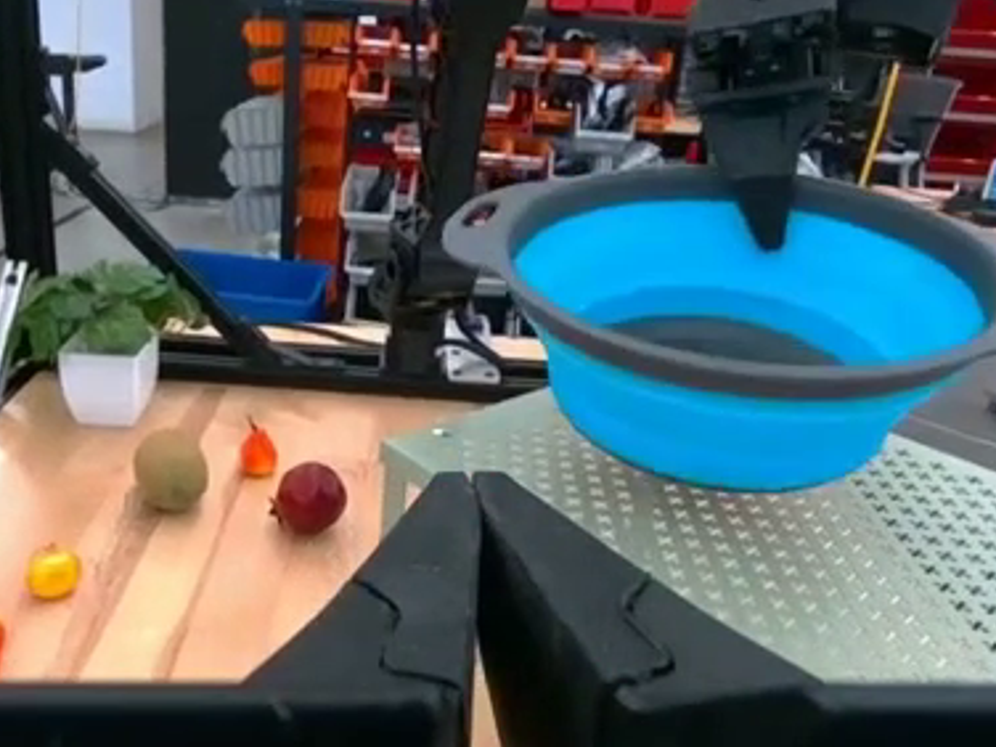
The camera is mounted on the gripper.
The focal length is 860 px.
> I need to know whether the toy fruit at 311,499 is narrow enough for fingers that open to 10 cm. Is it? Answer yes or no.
Yes
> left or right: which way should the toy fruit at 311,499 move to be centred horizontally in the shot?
Right
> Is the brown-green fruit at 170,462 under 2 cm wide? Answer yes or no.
No
